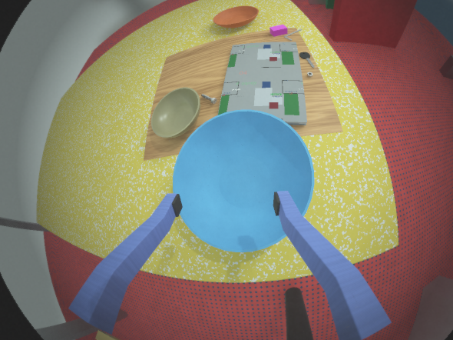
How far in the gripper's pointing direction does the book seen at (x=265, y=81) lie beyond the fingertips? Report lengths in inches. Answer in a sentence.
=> Looking down the gripper's axis, the fingertips are behind the book seen at (x=265, y=81) by 8.0 in.
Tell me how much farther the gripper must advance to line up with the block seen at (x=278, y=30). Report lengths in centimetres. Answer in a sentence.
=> Along where the gripper points, the separation between its tips and the block seen at (x=278, y=30) is 29.8 cm.
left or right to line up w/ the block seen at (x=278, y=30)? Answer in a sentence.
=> The block seen at (x=278, y=30) is positioned to the gripper's right.
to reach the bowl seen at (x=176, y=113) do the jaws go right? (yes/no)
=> No
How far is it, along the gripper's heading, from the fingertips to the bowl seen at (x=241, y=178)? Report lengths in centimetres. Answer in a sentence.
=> The approach-axis offset between the TCP and the bowl seen at (x=241, y=178) is 10.5 cm.
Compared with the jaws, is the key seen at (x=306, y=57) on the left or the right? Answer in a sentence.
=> To grasp the key seen at (x=306, y=57), the jaws have to slide right.
